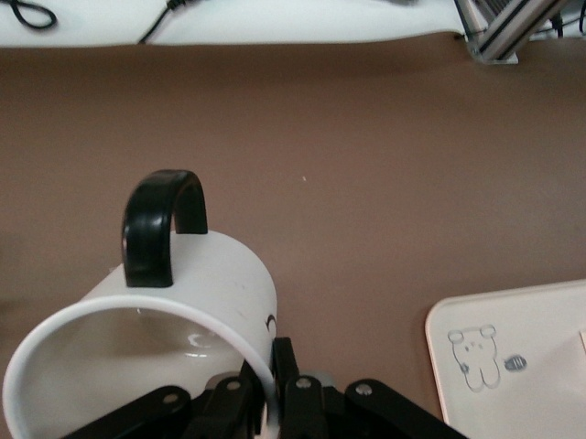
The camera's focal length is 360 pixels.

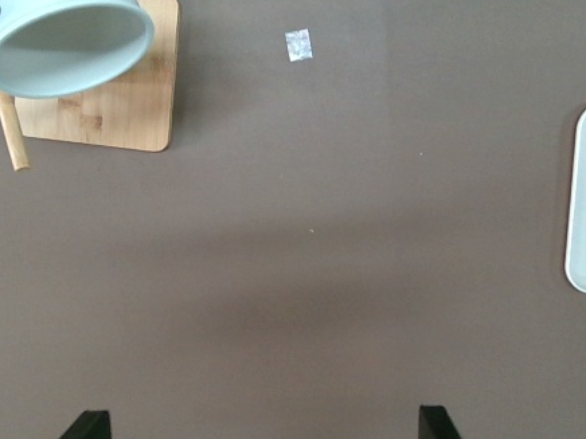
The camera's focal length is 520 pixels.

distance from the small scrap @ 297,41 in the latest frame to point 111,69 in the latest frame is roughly 248 millimetres
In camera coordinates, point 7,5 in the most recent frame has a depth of 257 millimetres.
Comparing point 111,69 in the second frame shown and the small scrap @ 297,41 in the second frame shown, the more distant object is the small scrap @ 297,41 in the second frame shown.
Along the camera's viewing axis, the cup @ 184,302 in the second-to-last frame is 116 millimetres out.
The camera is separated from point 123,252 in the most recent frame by 584 millimetres.
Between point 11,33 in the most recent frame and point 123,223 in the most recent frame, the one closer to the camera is point 11,33 in the most recent frame.
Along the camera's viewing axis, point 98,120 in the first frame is 390 millimetres out.
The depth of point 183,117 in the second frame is 558 millimetres.
